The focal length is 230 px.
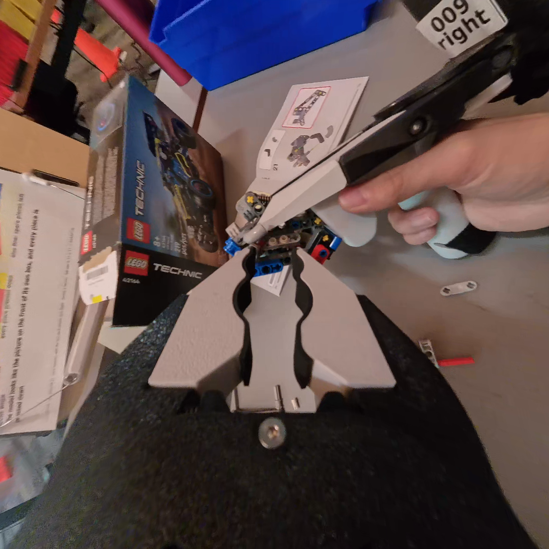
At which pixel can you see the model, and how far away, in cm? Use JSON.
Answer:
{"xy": [282, 240], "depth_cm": 15.8}

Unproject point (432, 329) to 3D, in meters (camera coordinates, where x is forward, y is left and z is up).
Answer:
(0.195, -0.134, -0.047)

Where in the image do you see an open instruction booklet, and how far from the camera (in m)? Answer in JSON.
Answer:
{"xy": [314, 119], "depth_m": 0.282}

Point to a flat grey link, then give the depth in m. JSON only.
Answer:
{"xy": [459, 287], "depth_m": 0.185}

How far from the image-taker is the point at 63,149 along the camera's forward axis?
0.855ft

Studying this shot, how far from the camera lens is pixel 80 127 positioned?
69.52 inches

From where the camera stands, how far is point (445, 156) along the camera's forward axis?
11.5 centimetres

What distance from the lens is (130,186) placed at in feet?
0.69

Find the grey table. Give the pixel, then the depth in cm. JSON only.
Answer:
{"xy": [445, 326], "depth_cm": 19.1}

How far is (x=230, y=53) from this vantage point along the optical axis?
1.068 feet

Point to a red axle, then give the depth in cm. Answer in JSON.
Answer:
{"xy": [456, 361], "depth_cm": 17.9}

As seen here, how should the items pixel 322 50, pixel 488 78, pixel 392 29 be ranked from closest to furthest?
pixel 488 78, pixel 392 29, pixel 322 50

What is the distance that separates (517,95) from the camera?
138 millimetres

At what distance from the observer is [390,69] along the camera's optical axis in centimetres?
25.0

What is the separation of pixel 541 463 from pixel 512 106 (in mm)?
270

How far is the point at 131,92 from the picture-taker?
236mm

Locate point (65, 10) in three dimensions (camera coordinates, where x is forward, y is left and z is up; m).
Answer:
(1.170, 1.061, 1.341)

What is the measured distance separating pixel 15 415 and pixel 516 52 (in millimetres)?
494

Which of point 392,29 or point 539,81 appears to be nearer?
point 539,81

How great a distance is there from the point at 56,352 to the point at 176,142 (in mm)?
282

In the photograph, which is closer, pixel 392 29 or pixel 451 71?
pixel 451 71

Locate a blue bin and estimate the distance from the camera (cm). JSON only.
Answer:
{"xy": [261, 32], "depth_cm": 29.1}

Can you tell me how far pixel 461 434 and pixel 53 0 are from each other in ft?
6.51
